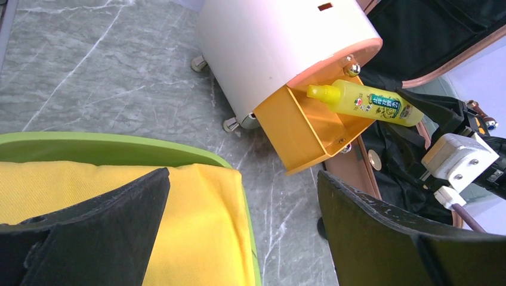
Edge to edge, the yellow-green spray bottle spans 4 centimeters.
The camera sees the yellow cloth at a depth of 27 centimeters.
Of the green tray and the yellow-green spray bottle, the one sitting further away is the yellow-green spray bottle.
